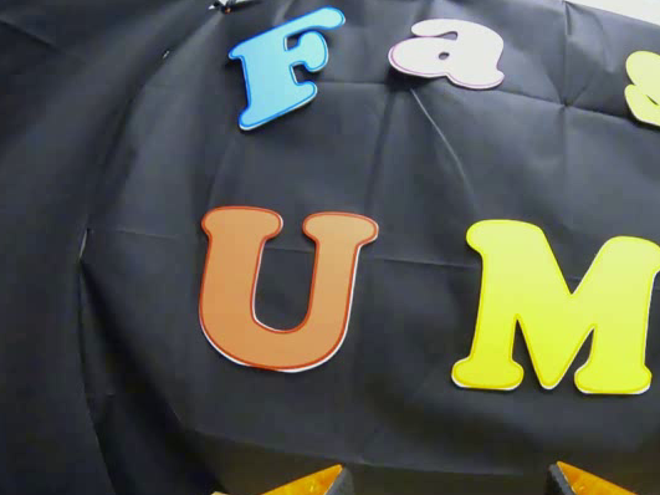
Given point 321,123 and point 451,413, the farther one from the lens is point 321,123.
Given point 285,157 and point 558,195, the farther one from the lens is point 285,157.
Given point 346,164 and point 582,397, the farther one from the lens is point 346,164.
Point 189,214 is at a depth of 29 inches.
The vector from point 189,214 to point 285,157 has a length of 8 inches.
